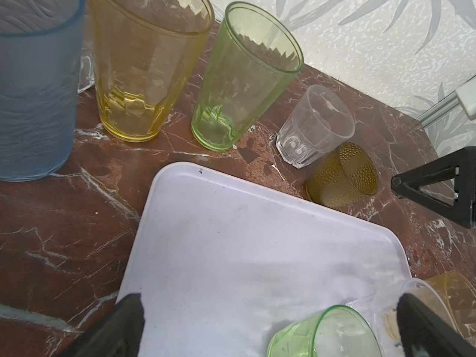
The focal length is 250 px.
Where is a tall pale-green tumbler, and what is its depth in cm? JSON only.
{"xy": [242, 62], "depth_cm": 21.2}
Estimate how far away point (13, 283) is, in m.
0.171
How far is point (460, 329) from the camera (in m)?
0.305
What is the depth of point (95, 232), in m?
0.209
